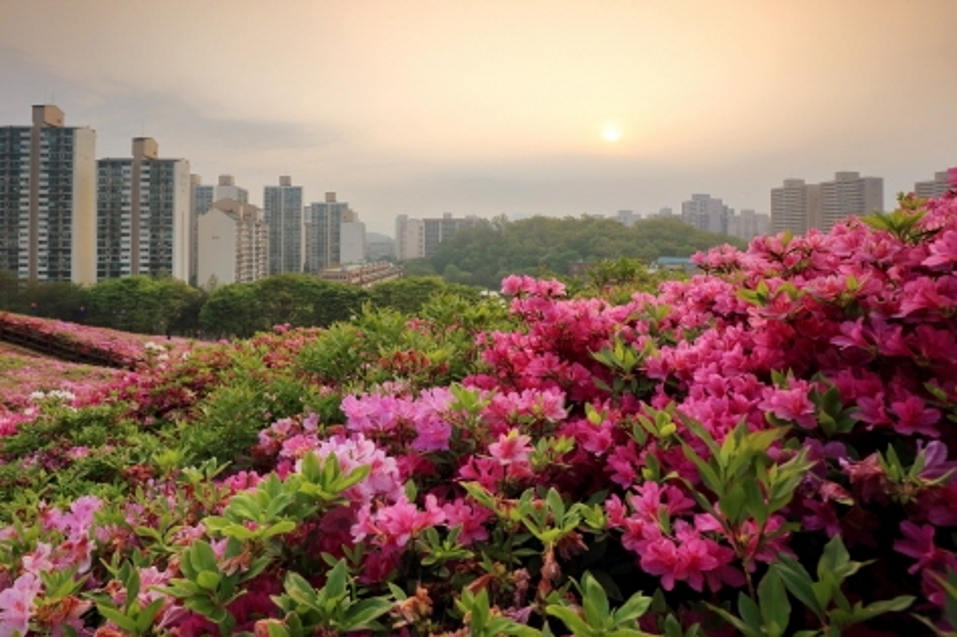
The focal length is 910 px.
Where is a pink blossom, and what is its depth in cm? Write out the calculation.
Position in the image: (790, 403)
Edge pixels: (763, 393), (814, 413)
Size in pixels = √((814 - 763)² + (413 - 393)²) = 55 px
Real size ≈ 5.0 cm
Distance from the camera = focal length × real size / size in pixels = 910 × 5.0 / 55 = 82.7 cm
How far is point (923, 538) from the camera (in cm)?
82.0
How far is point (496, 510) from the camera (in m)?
0.832
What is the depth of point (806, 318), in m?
0.856
